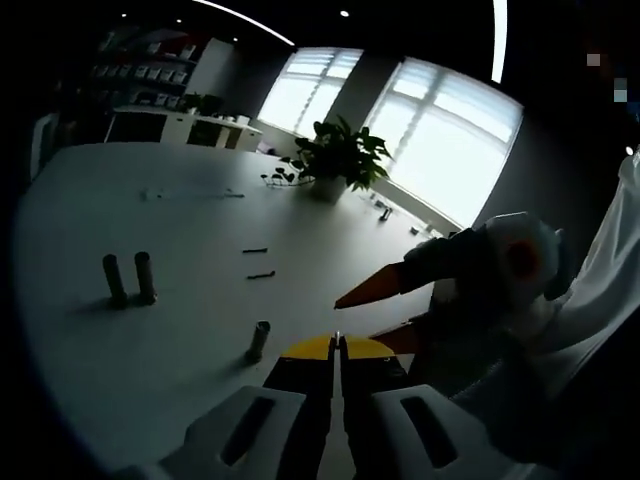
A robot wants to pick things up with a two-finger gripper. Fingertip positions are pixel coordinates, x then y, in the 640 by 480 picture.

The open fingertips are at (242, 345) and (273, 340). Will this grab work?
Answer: Yes

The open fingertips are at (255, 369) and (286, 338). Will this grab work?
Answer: No

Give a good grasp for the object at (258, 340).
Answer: [[241, 351], [275, 334]]

